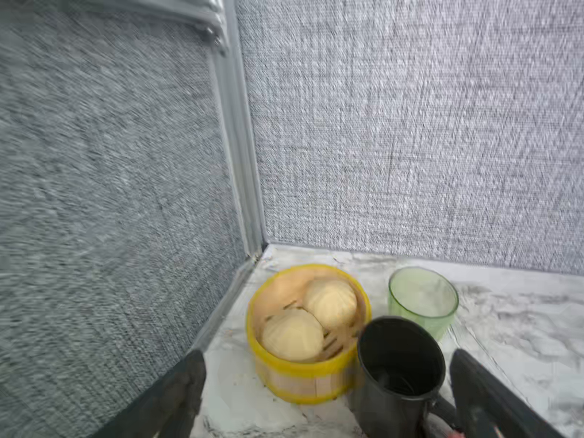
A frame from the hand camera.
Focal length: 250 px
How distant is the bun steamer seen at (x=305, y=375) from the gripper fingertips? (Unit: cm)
Distance is 18.4 centimetres.
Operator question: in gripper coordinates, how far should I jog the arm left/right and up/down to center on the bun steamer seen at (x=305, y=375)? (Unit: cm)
Go 1.7 centimetres left and 15.5 centimetres down.
